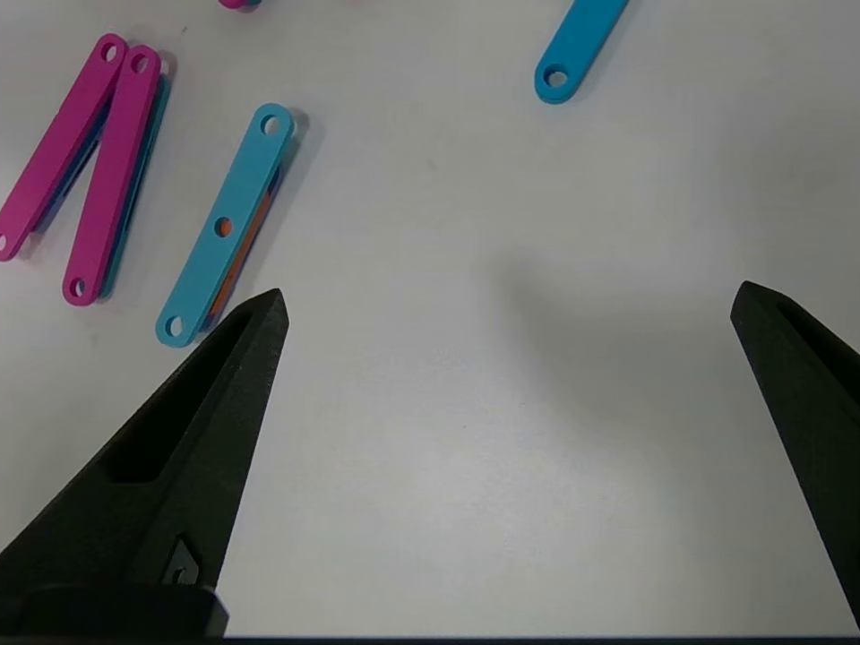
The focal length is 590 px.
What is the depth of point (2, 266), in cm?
30.8
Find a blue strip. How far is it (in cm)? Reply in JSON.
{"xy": [557, 61], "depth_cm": 23.1}
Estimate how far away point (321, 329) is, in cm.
25.7
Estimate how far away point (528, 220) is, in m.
0.238
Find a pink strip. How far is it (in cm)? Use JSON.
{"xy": [32, 193], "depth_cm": 29.1}
